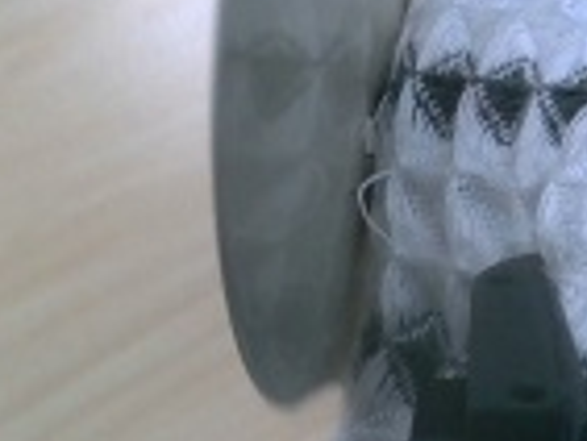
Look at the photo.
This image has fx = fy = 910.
[request] How far is the surface at (568, 218) from the surface at (218, 405)? Roughly is fine.
[reply] ~14 centimetres
[request] How do the surface at (27, 355) and the surface at (559, 97) compare, which is closer to the camera?
[reply] the surface at (559, 97)
[request] the camera and the surface at (156, 309) less than 13 centimetres apart? Yes or no?
[reply] no
